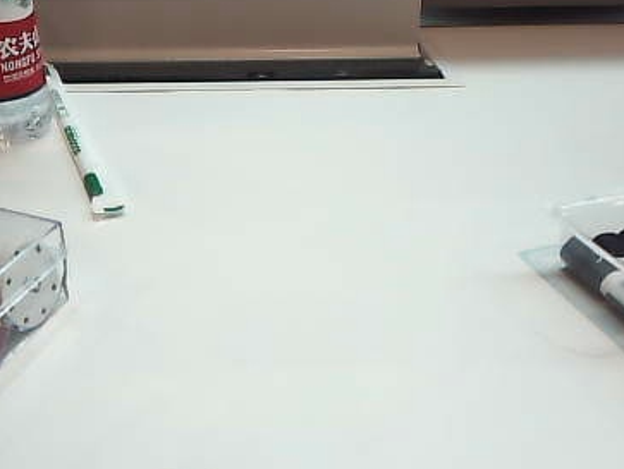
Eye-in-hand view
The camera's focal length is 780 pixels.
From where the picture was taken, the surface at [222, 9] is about 683 mm away.
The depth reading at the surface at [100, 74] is 635 mm.
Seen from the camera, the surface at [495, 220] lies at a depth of 453 mm.
